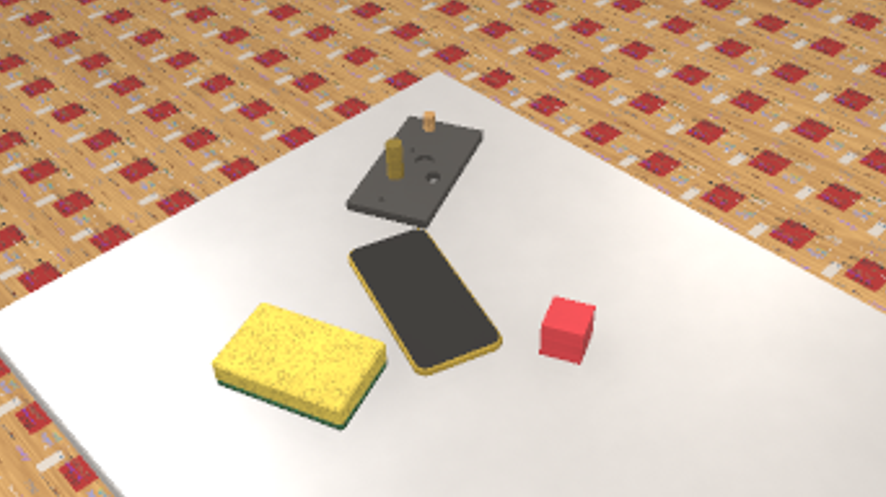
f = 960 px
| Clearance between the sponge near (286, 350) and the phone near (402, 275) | 1.5 cm |
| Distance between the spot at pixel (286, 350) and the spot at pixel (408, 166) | 25.6 cm |
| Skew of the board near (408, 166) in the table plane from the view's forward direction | 24° |
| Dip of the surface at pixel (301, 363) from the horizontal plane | 0° |
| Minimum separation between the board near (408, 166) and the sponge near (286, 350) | 14.9 cm |
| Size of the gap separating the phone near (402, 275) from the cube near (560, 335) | 3.0 cm |
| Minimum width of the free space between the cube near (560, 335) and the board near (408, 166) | 15.5 cm |
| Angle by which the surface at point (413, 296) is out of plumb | 90° |
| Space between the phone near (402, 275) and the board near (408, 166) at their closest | 0.8 cm |
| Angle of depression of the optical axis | 42° |
